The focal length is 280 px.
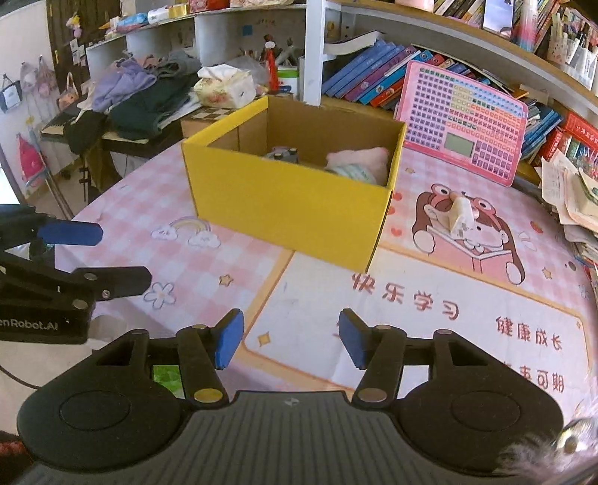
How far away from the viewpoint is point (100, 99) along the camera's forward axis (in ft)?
1.970

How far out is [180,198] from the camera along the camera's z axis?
41.4 cm

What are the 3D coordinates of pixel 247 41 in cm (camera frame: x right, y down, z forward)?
(-15.8, -77.0, 82.7)

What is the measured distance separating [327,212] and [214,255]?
0.148 m

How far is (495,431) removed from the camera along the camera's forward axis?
0.036m

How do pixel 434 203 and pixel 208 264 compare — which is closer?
pixel 208 264

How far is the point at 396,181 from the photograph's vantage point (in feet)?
1.524

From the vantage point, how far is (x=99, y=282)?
0.386 ft

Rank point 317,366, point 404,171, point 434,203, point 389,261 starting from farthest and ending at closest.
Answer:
point 404,171 > point 434,203 > point 389,261 > point 317,366

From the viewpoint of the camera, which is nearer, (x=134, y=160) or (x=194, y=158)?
(x=194, y=158)

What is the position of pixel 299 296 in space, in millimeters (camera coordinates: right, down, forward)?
(10, 52, 298)

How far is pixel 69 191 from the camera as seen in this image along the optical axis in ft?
5.478

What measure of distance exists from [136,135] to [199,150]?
1.302 feet

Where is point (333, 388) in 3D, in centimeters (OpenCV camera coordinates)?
(4.0, 12.7, 22.8)

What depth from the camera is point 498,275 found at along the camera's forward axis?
0.321m

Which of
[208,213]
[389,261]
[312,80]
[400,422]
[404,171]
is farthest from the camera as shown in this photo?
[312,80]

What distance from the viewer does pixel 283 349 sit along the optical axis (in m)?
0.255

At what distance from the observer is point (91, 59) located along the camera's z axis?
0.867 meters

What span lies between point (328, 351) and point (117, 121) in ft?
2.286

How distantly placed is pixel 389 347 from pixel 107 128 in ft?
2.756

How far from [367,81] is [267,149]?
0.358 metres

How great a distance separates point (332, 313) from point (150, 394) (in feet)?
0.808

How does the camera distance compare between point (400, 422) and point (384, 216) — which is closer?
point (400, 422)
